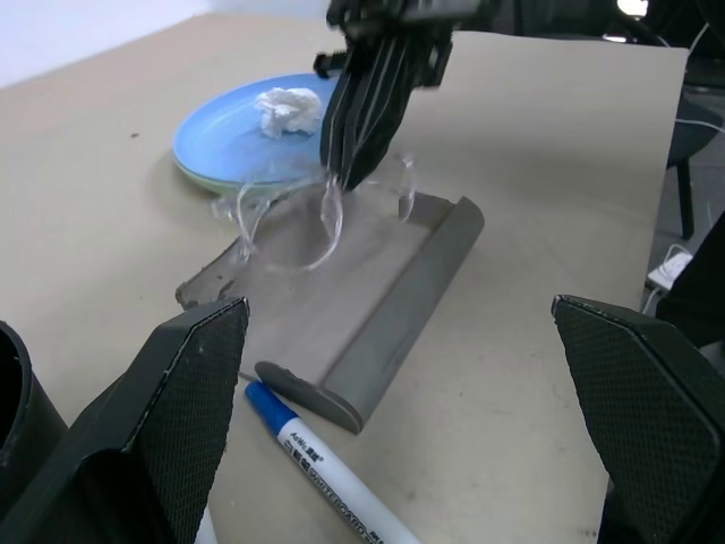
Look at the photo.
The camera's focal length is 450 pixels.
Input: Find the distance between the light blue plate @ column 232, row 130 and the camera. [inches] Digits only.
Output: 16.8
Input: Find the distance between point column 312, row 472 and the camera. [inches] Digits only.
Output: 7.2
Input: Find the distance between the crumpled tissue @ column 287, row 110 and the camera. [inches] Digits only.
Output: 15.1
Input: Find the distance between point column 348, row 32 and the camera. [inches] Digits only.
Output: 8.4
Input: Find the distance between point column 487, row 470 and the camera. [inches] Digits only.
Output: 7.3
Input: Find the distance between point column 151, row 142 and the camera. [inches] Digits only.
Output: 17.9
